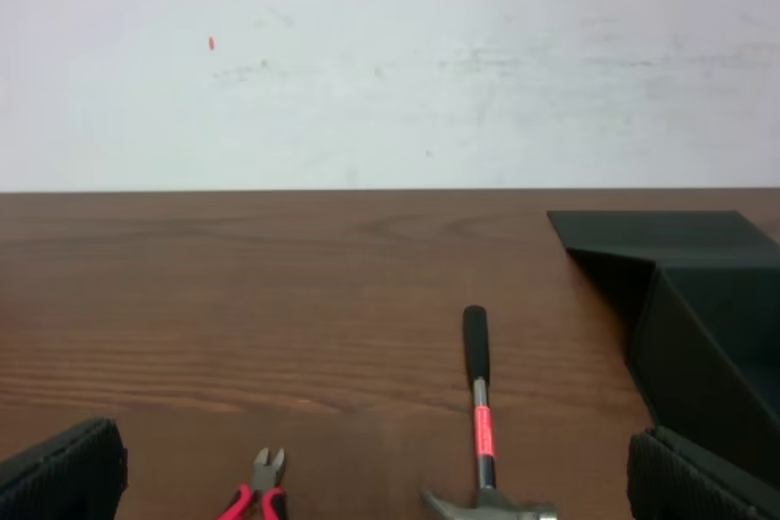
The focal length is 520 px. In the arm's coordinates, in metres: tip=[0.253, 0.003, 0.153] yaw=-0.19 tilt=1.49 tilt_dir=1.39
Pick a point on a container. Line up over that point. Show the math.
Container: pixel (742, 330)
Spot straight below the gripper: below the picture
Offset right in the picture ≈ 0.226 m
Offset up in the picture ≈ 0.194 m
Picture right, in the arm's axes = (cos(yaw), sin(yaw)) = (cos(-0.19), sin(-0.19)) = (0.982, -0.189)
Picture up, in the arm's axes = (-sin(yaw), cos(yaw)) = (0.189, 0.982)
Move = offset right × picture right + offset up × picture up = 0.226 × (0.982, -0.189) + 0.194 × (0.189, 0.982) = (0.259, 0.148) m
New position = tip + move = (0.253, 0.003) + (0.259, 0.148) = (0.512, 0.151) m
Length of the move = √(0.259² + 0.148²) = 0.298 m
Already lined up (within 0.02 m)? 0.298 ≥ 0.02, so no
